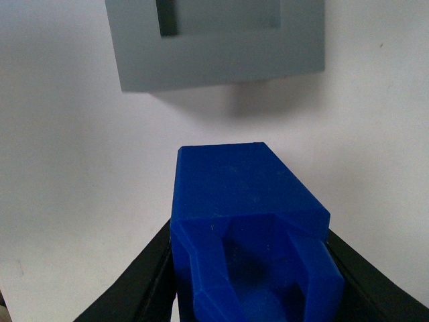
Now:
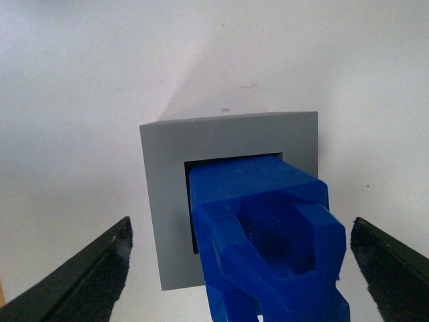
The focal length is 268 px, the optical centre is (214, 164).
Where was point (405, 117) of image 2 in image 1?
out of view
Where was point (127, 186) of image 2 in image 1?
[88, 32]
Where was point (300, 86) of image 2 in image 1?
out of view
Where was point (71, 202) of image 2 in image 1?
[20, 51]
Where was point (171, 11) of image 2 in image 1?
out of view
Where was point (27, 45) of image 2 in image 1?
out of view
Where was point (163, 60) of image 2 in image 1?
out of view
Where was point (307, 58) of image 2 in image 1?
out of view
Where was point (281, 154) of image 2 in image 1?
moved
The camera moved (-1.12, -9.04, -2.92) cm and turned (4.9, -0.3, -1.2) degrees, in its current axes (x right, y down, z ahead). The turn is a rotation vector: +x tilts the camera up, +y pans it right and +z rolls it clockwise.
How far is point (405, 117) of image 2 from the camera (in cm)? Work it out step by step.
In image 1: out of view, so can't triangulate
Estimated depth ≈ 22.9 cm
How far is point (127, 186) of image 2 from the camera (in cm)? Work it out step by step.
In image 1: (88, 32)
Lens distortion: small
Without the rotation = (88, 32) rotated by (-4.9, 0.3, 1.2) degrees = (97, 57)
Parallax in y = 57 − 186 = -129 px
Pixels from centre = 57 − 164 = -107 px
Depth = (focal length × move down − pixels from centre × move ahead) / parallax = (268 × (-9.04) − (-107) × (-2.92)) / (-129) = (-2422.72 − 312.44) / (-129) = -2735.16 / (-129) = 21.2 cm
